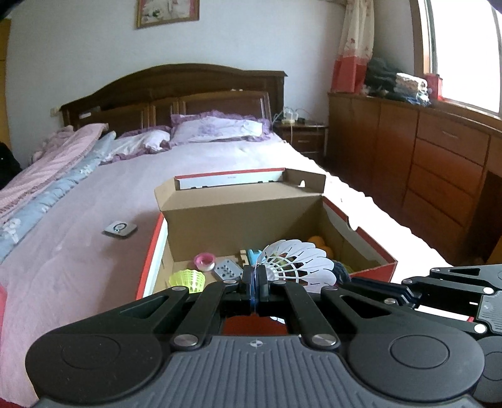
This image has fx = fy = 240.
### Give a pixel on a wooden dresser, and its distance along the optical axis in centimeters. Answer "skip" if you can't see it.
column 439, row 176, 102 cm

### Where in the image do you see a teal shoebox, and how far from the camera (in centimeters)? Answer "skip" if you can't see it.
skip

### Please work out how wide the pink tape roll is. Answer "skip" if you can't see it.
about 4 cm

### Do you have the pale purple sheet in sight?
yes

